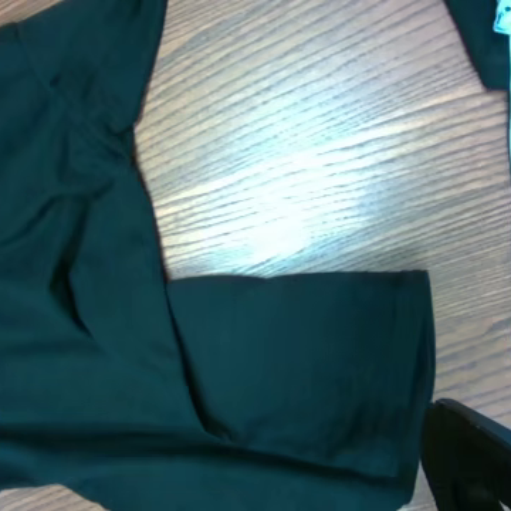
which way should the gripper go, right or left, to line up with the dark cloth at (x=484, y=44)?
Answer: Right
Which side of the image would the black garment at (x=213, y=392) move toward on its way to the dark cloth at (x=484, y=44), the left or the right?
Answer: Right
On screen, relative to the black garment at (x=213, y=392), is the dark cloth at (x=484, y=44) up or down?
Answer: Up
